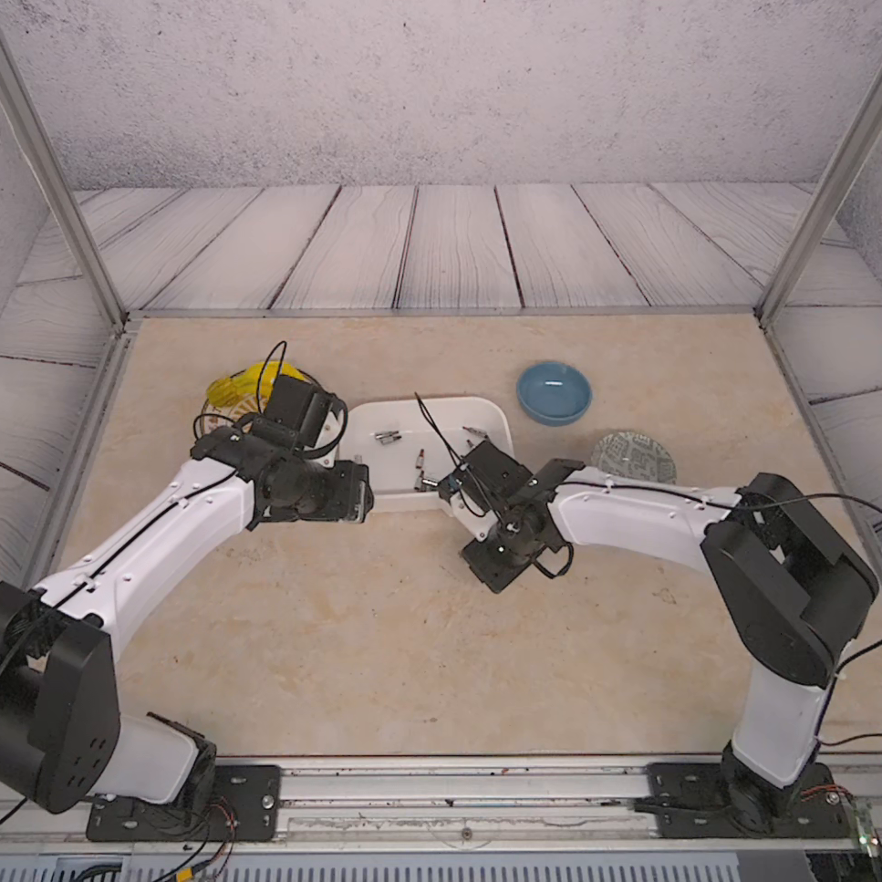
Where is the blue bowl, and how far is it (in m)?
(556, 395), 1.092 m
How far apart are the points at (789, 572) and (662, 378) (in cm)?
65.1
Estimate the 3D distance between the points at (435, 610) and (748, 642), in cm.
45.0
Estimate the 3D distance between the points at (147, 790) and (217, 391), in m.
0.578
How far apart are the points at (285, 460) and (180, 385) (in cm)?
58.0
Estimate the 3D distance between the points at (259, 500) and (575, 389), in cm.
63.8
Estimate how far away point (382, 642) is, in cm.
85.7
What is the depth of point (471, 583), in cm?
91.2
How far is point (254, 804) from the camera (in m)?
0.740
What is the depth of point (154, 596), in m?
0.490
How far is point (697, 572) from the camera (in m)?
0.540
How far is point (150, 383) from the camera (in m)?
1.142
